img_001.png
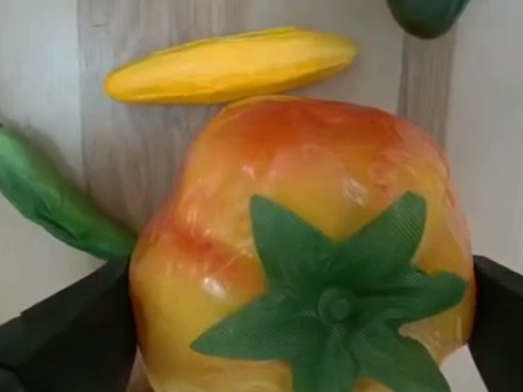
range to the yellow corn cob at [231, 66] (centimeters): 12
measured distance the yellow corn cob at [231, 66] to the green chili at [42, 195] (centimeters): 6
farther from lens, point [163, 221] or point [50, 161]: point [50, 161]
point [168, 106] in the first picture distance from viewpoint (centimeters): 13
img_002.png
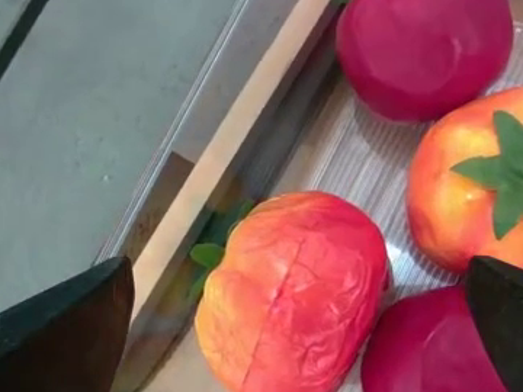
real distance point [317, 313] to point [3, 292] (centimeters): 137
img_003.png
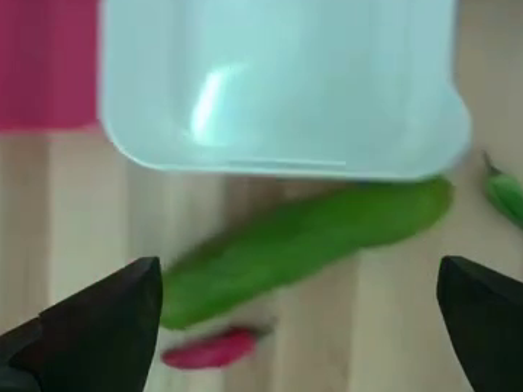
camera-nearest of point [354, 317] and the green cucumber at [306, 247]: green cucumber at [306, 247]
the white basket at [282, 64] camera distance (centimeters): 25
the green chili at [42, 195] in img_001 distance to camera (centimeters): 12
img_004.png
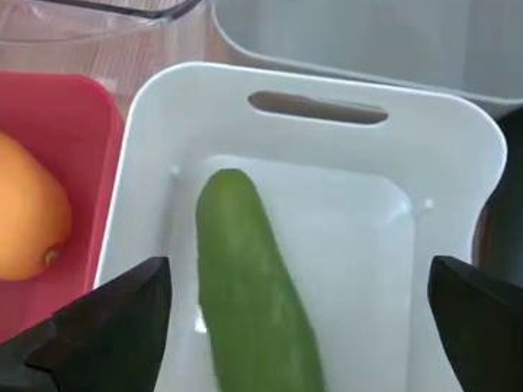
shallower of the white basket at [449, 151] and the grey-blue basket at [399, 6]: white basket
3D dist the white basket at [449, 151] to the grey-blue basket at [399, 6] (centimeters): 12
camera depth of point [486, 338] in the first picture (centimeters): 9
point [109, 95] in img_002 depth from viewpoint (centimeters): 133
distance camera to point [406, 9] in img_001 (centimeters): 10
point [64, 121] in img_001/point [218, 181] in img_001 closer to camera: point [218, 181] in img_001
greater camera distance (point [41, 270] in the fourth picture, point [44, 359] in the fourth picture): point [41, 270] in the fourth picture
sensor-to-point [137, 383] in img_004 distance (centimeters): 8
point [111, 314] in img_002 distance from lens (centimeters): 9
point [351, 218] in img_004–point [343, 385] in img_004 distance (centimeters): 8
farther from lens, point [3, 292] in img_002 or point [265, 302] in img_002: point [3, 292] in img_002
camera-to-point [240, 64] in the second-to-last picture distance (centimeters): 25
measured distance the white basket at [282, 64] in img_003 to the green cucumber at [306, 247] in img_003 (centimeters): 10
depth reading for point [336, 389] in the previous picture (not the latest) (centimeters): 27
